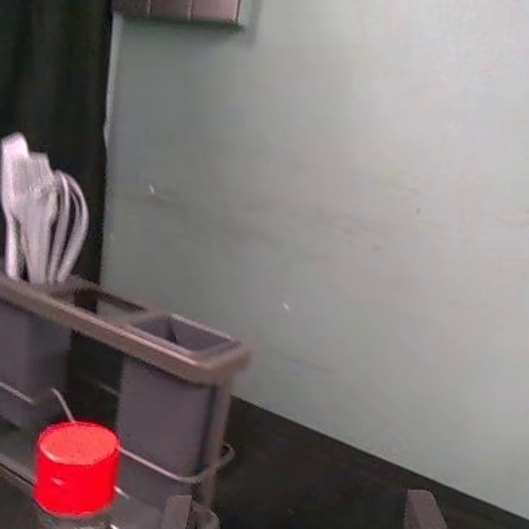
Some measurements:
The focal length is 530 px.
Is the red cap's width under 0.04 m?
yes
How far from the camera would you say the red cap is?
0.186 m
